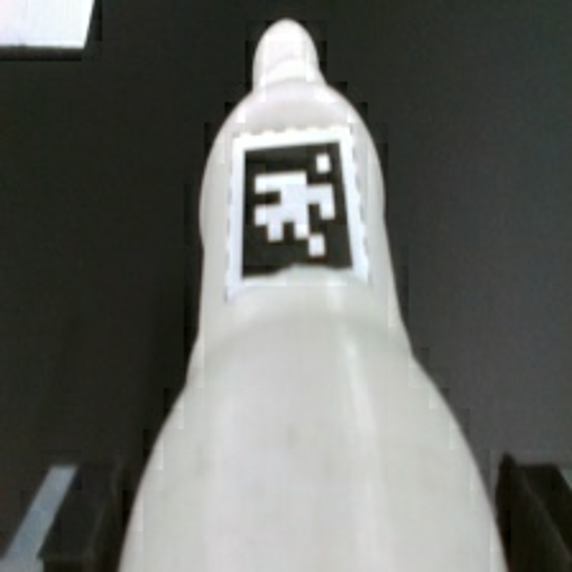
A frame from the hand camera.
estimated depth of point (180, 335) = 0.11 m
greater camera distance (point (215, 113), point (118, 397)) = point (215, 113)
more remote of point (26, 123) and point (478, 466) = point (26, 123)
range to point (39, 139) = 0.13 m
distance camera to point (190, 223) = 0.13 m
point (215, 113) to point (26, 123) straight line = 0.06 m
